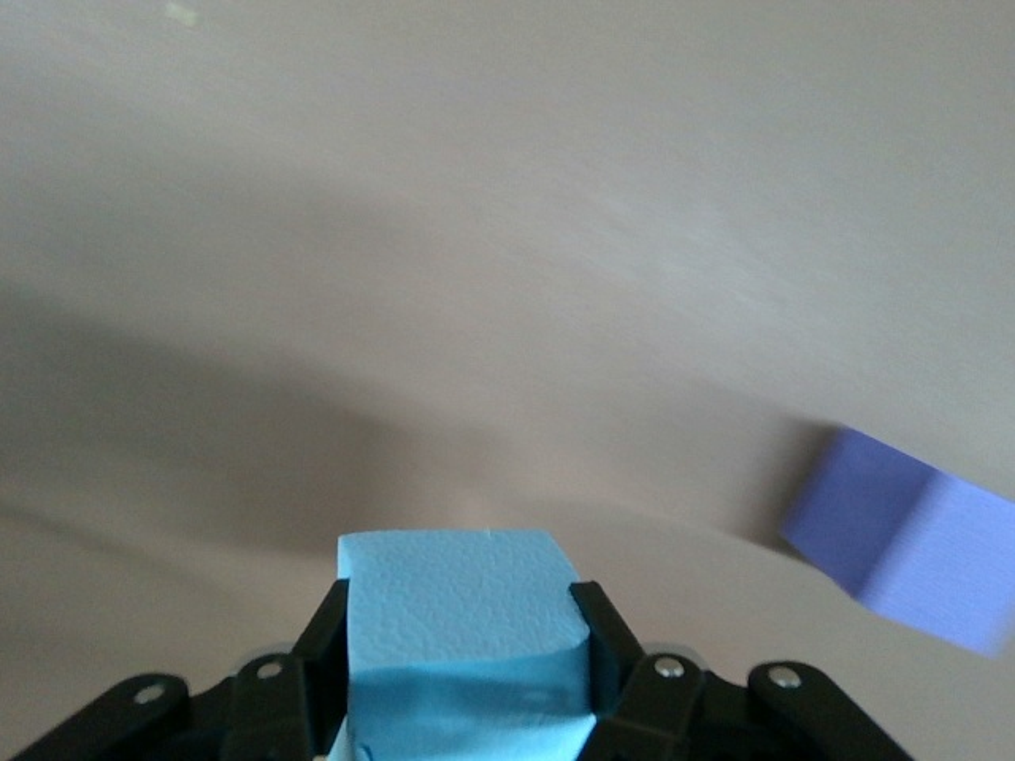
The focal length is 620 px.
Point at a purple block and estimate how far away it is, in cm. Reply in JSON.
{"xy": [914, 539], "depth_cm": 22.1}
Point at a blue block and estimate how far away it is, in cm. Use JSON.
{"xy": [467, 625], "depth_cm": 13.6}
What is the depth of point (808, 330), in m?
0.259
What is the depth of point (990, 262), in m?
0.261
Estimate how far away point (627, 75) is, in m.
0.226
